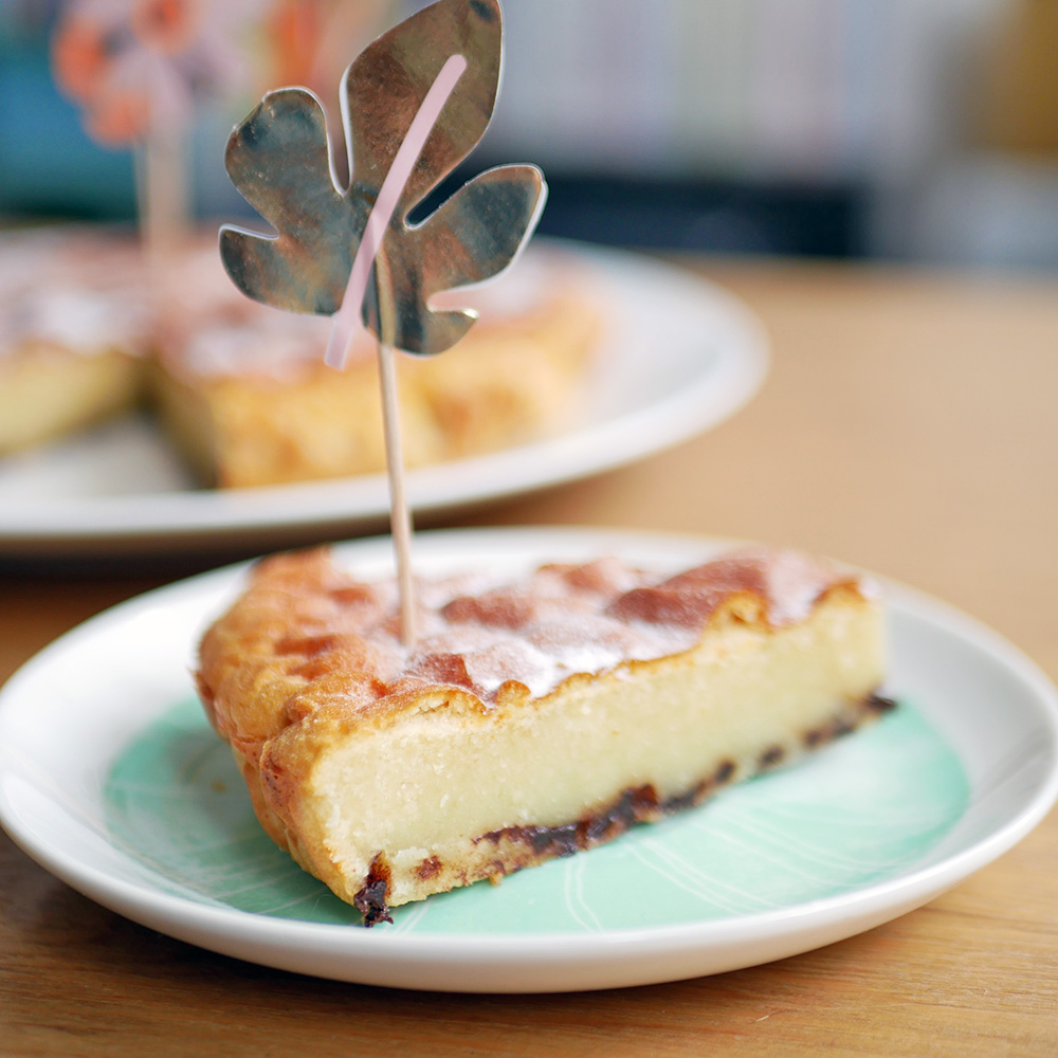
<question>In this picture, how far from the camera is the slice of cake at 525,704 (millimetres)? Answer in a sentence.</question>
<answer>It's roughly 293 millimeters from the lens.</answer>
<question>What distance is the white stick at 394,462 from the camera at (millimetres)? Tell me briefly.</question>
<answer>315 millimeters.</answer>
